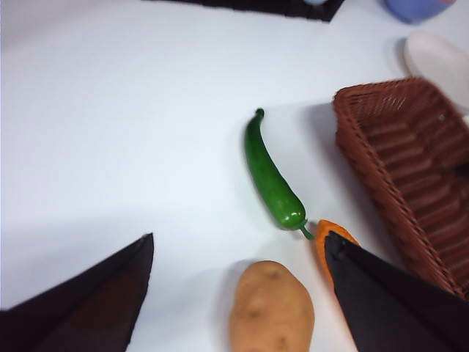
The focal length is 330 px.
Lining the jaws up with the potato near (272, 309) requires a translation of 24 mm right and 101 mm down.
Along the tool axis, the potato near (272, 309) sits beyond the tool tip by 76 mm.
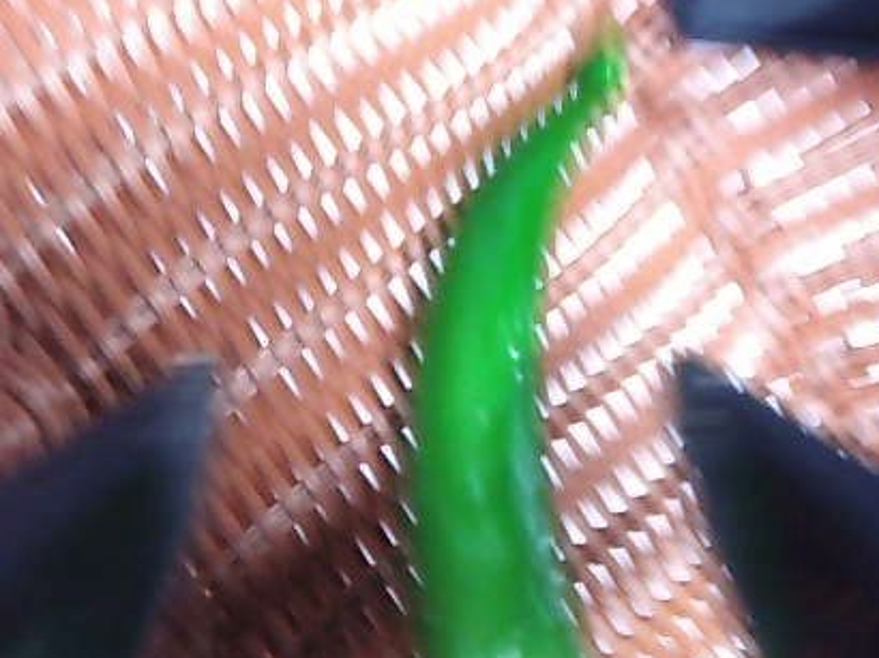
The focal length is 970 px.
Lining the jaws up with the cucumber near (496, 487) requires a translation of 8 mm right and 24 mm down.
Along the tool axis, the cucumber near (496, 487) sits beyond the tool tip by 9 mm.
